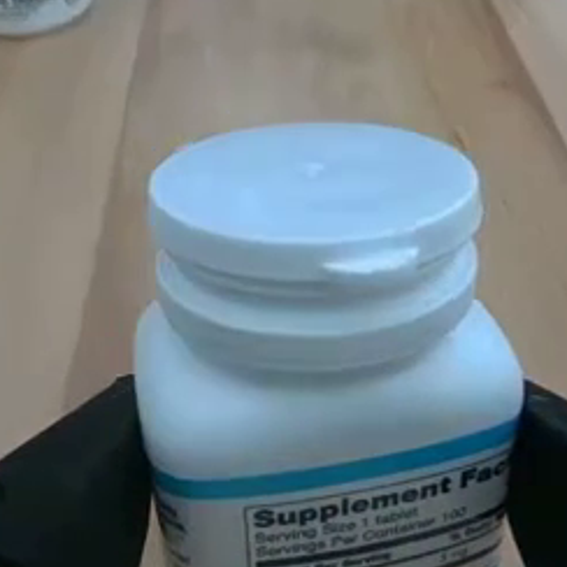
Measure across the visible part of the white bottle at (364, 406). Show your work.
Real span ≈ 4.2 cm
Edge pixels: (138, 406), (519, 406)
Span in pixels = 519 − 138 = 381 px
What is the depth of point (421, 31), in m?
0.281
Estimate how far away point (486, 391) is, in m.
0.081
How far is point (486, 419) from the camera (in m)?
0.082
